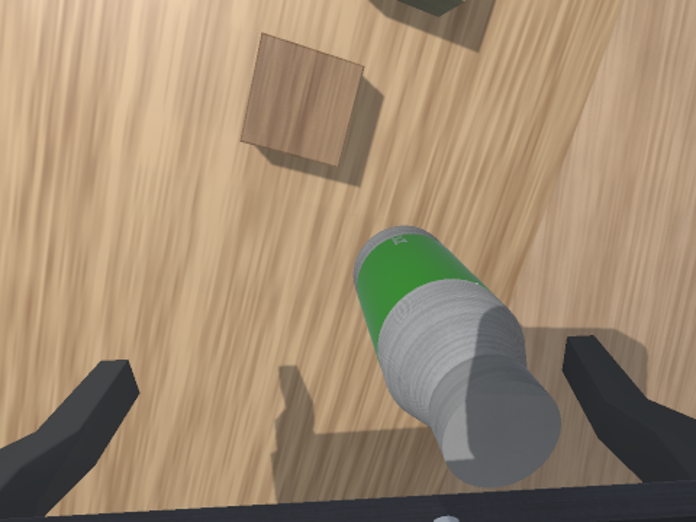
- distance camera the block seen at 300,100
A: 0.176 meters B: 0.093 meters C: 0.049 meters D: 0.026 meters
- A: 0.176 meters
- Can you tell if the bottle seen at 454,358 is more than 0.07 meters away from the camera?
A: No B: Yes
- B: Yes
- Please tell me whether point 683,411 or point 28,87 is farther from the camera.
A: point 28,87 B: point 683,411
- B: point 683,411
